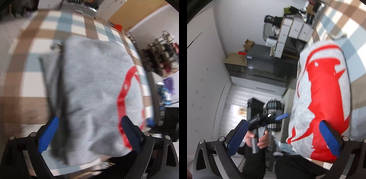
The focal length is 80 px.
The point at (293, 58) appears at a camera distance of 6.1 feet.
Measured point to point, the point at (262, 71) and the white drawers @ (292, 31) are 4.8 feet apart.
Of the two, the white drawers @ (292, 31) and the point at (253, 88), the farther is the point at (253, 88).
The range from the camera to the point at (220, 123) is 9.0 feet.
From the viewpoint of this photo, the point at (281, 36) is 4.3 feet away.
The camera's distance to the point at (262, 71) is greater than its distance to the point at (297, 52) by 2.5 feet.
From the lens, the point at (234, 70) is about 8.4 feet away.
